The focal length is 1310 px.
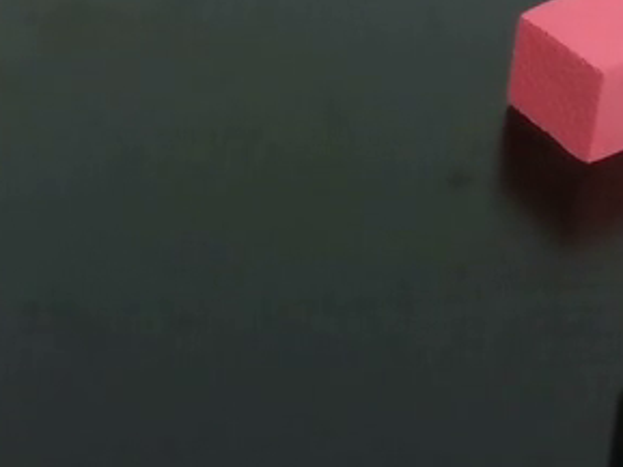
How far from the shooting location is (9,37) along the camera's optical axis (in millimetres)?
450

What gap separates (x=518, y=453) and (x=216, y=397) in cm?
7.5

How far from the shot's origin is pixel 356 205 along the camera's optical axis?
0.39m

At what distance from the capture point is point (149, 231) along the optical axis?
0.38m

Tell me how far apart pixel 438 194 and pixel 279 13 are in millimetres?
107

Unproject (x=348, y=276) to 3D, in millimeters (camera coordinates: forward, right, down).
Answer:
(369, 10, 12)

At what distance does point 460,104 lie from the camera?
16.75 inches

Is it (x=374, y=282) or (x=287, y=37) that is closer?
(x=374, y=282)

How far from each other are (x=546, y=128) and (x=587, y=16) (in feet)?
0.12

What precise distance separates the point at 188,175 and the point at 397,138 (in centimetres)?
6.7

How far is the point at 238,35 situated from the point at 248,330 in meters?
0.14

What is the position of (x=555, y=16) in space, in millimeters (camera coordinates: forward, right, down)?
(404, 74, -67)

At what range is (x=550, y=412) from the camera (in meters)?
0.34

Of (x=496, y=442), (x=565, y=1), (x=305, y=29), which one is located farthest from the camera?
(x=305, y=29)

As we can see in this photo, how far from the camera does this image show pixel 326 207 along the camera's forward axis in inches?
15.31

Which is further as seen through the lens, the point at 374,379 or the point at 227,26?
the point at 227,26

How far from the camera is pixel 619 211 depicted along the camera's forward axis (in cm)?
39.0

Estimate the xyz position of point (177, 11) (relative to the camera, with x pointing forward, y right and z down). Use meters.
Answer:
(0.463, -0.048, -0.079)

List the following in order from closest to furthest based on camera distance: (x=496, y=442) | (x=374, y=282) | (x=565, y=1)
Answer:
(x=496, y=442)
(x=374, y=282)
(x=565, y=1)

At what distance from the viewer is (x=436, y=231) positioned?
0.38 meters

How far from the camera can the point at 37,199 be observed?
1.275 feet

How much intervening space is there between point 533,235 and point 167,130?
11.9cm

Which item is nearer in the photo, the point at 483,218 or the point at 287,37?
the point at 483,218
